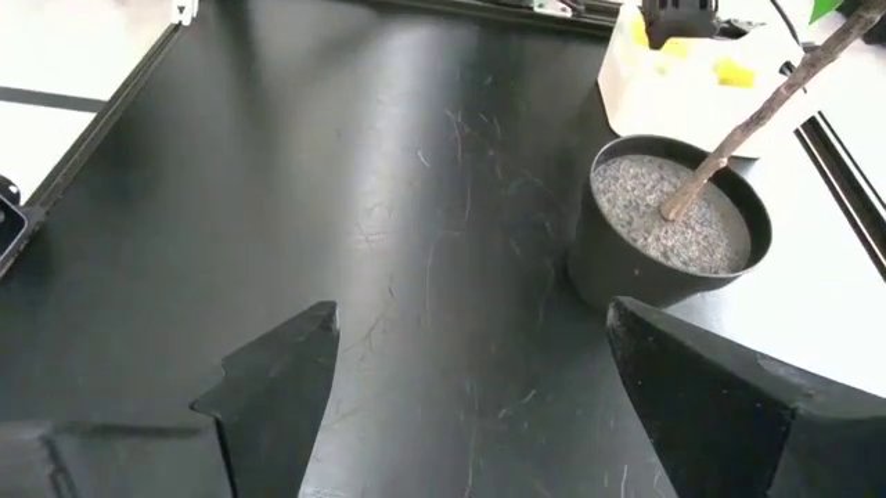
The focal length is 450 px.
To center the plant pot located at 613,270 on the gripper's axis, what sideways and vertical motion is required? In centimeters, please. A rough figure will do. 10 cm to the right, 6 cm down
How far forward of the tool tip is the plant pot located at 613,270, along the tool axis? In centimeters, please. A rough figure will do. 17 cm
